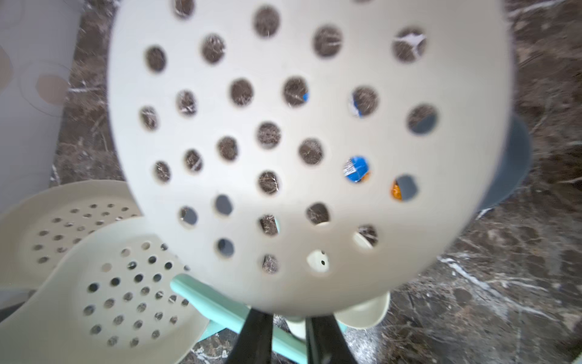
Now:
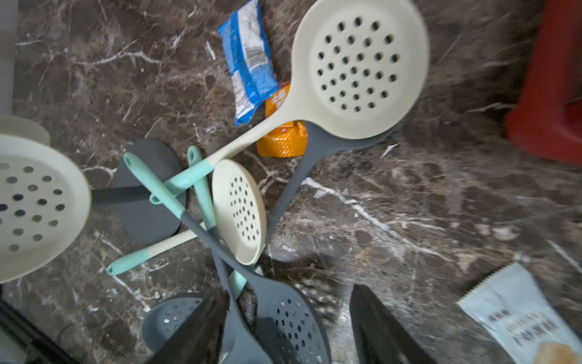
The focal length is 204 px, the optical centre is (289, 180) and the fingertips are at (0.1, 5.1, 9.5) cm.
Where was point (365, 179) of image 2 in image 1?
[461, 239]
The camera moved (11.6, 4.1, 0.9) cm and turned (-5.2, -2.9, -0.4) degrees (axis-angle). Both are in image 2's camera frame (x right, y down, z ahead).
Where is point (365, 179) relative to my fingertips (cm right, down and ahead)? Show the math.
In image 1: (461, 239)
Lens distortion: small
Without the rotation = (461, 239) rotated by (5.2, 2.9, 0.4) degrees = (475, 223)
Disparity in x = 475 − 365 = 110 px
Pixels from centre = 475 − 289 = 186 px
Depth = (focal length × move right − pixels from centre × move ahead) / disparity = (204 × 11.6 − 186 × 0.9) / 110 = (2366.4 − 167.4) / 110 = 2199 / 110 = 20.0 cm
Right of the camera = (x − centre x) × depth / focal length = (365 − 289) × 20.0 / 204 = 7.5 cm
Down from the camera = (y − centre y) × depth / focal length = (179 − 180) × 20.0 / 204 = -0.1 cm
Offset = (right, down, depth) − fingertips = (7.5, -0.1, 20.0) − (0.1, 5.1, 9.5) = (7.4, -5.2, 10.5) cm
Would closing now pinch that exact spot? no
